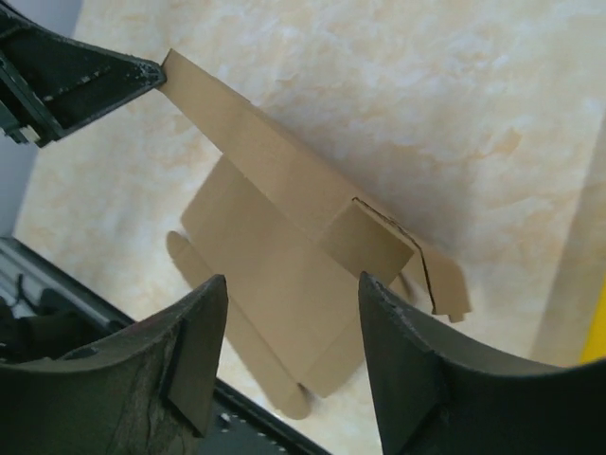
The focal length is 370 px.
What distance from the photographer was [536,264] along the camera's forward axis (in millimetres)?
252

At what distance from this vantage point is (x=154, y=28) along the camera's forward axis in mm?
499

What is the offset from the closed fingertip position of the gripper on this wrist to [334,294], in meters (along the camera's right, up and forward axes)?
(0.031, -0.034, 0.169)

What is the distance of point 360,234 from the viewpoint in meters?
0.166

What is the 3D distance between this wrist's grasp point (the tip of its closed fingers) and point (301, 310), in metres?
0.191

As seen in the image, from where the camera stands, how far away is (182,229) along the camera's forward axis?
422 mm

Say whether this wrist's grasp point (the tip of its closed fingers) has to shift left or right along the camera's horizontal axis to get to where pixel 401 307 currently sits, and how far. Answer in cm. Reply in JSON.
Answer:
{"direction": "right", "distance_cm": 3.2}

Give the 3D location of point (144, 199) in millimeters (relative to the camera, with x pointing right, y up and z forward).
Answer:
(-198, 39, 462)

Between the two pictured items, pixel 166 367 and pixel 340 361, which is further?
pixel 340 361

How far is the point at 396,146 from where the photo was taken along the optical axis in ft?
1.023

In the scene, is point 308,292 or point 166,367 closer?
point 166,367

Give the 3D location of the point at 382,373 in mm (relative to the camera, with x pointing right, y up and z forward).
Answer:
(23, -42, 110)

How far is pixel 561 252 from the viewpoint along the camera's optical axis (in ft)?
0.807

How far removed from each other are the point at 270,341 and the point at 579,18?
349 mm

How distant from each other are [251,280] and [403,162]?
17.9cm

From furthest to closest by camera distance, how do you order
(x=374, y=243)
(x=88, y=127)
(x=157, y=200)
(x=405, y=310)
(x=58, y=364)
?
(x=88, y=127)
(x=157, y=200)
(x=374, y=243)
(x=405, y=310)
(x=58, y=364)

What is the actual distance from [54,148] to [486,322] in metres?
0.650

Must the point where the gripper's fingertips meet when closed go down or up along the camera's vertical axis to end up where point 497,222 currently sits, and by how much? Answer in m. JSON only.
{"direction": "up", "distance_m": 0.026}

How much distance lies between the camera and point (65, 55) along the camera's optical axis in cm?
23.4

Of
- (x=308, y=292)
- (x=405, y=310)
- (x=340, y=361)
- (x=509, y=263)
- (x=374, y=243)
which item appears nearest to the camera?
(x=405, y=310)

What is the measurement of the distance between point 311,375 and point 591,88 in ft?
0.986

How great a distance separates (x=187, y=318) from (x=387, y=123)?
0.271 m

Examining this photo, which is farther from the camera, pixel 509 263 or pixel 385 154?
pixel 385 154

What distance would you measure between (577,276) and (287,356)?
0.231 metres

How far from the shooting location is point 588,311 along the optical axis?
0.235 meters

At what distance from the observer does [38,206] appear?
1.926 feet

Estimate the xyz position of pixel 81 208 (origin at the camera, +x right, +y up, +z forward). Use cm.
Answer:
(-31.6, 3.2, 52.6)
